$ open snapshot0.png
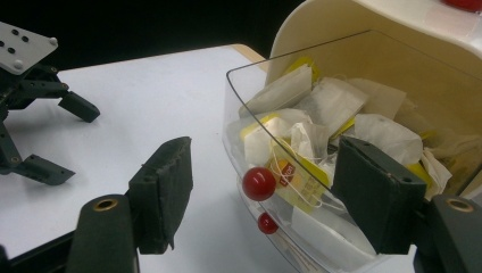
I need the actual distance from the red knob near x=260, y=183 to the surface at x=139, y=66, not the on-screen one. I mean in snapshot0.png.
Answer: 36.1 cm
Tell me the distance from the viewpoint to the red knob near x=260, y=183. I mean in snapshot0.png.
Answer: 15.2 cm
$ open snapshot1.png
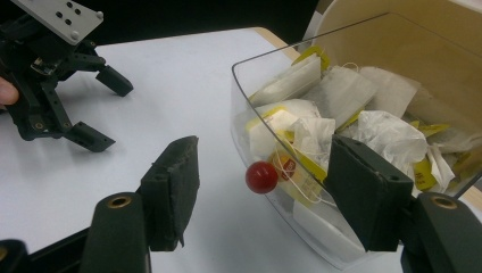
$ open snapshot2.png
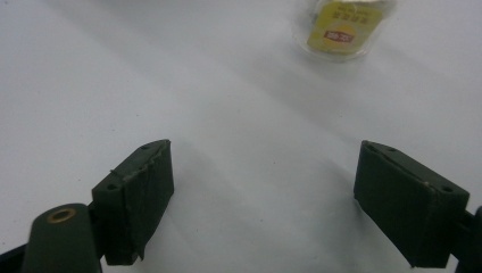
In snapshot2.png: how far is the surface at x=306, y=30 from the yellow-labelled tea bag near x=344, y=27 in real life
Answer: 2.4 cm
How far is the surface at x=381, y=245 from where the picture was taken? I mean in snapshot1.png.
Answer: 7.2 cm
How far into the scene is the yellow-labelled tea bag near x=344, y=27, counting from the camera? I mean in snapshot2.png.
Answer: 11.7 cm
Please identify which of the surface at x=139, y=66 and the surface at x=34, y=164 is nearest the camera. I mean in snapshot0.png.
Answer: The surface at x=34, y=164
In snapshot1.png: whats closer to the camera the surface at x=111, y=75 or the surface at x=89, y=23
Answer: The surface at x=89, y=23
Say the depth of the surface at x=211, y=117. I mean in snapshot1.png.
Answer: 33.4 cm
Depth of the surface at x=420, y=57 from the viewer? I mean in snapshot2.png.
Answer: 14.1 cm
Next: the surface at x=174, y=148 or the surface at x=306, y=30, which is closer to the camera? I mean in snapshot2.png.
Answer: The surface at x=174, y=148
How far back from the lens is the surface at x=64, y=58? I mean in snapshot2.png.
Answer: 13.4 cm
